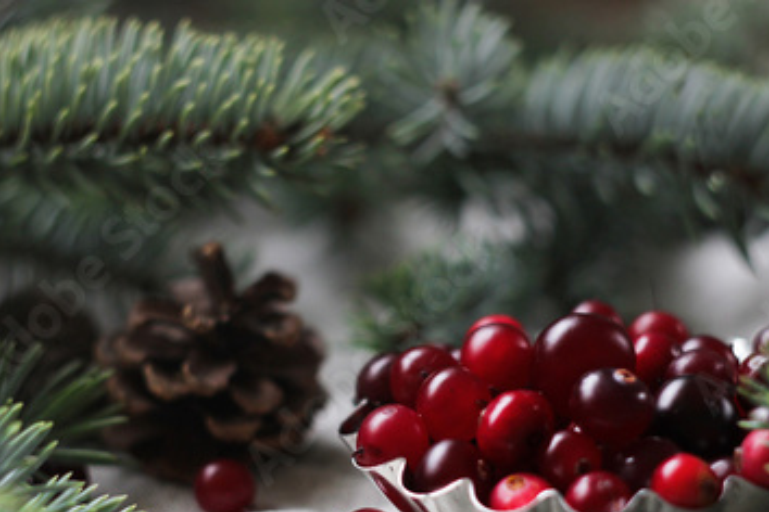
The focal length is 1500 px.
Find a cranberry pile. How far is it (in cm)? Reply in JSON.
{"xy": [572, 408], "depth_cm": 28.0}
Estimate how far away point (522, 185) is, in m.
0.399
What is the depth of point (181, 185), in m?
0.342
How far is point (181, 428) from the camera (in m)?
0.350
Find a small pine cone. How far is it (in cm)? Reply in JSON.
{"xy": [213, 372], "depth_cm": 34.4}
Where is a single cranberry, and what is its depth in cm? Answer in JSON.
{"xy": [576, 354], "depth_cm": 28.8}
